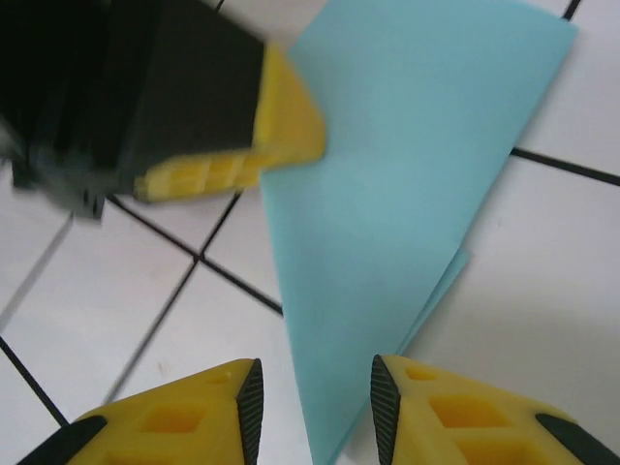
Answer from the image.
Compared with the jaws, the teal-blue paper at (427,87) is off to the right.
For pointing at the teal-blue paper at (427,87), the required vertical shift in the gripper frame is up.
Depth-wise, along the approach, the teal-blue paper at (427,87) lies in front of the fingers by 10.8 centimetres.
